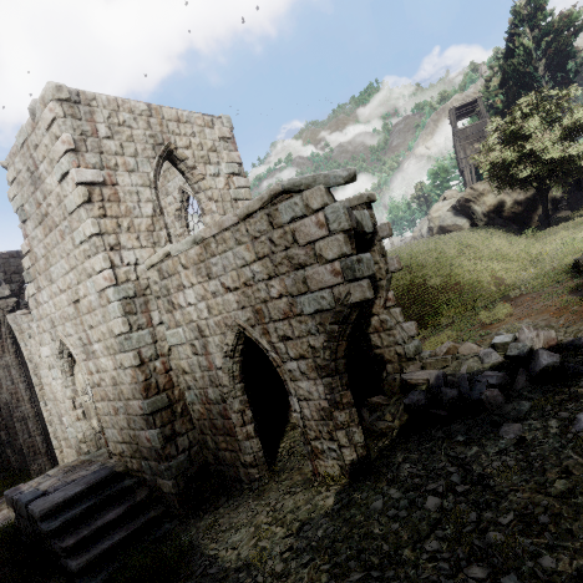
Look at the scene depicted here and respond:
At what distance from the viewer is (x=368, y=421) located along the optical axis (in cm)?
874

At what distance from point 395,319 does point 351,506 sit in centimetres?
483

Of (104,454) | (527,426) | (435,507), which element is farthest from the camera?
(104,454)

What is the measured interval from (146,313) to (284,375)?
170 inches

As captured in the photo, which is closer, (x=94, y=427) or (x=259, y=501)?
(x=259, y=501)

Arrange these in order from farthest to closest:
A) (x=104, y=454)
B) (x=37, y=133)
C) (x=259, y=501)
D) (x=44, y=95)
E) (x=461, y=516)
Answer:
(x=104, y=454), (x=37, y=133), (x=44, y=95), (x=259, y=501), (x=461, y=516)

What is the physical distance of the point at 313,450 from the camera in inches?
310

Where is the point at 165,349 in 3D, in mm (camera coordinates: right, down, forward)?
(-3321, 1528, 10180)

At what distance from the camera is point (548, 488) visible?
16.5ft

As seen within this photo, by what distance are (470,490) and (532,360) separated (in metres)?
3.25

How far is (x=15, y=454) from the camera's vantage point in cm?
1745

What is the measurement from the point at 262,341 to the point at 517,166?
810 inches

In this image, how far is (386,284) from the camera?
994 cm

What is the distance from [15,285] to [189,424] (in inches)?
578

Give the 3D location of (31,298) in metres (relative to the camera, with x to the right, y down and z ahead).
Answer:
(-8.72, 0.24, 12.92)

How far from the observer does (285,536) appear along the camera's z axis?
259 inches

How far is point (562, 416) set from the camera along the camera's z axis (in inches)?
245

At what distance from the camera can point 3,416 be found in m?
17.5

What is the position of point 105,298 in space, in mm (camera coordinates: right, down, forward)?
(-4675, 184, 9741)

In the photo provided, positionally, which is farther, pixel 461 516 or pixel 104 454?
pixel 104 454

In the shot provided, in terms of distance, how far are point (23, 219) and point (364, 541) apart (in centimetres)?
1256

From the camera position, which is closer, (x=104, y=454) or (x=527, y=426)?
(x=527, y=426)

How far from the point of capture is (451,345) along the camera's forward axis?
9383 millimetres
